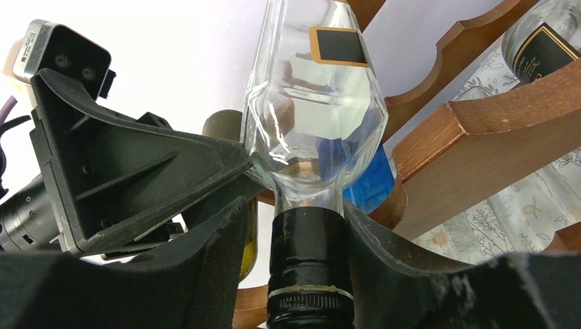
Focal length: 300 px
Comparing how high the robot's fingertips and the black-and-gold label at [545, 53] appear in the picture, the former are lower.
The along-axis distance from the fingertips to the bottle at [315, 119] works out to 2.1 centimeters.
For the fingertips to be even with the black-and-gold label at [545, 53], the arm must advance 14.6 centimeters.
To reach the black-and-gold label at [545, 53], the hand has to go right.
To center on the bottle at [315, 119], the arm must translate right.
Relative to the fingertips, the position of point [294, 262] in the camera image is lower.
